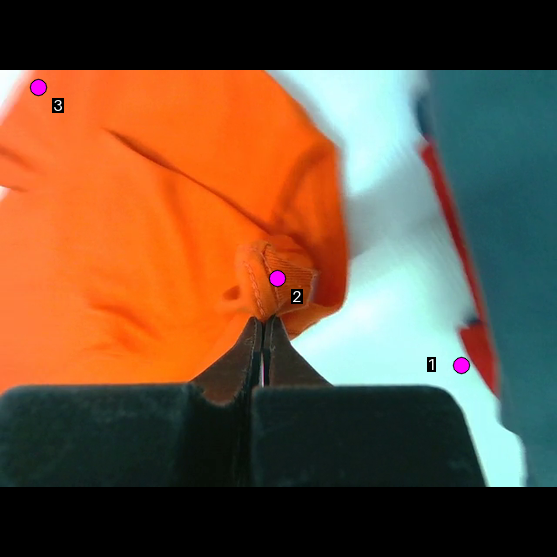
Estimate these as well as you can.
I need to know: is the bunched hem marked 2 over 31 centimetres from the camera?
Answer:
No.
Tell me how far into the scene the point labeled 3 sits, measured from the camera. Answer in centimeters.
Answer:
25.0 centimetres.
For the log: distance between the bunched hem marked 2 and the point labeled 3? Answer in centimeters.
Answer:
25.1 centimetres.
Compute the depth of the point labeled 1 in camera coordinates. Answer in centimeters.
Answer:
22.0 centimetres.
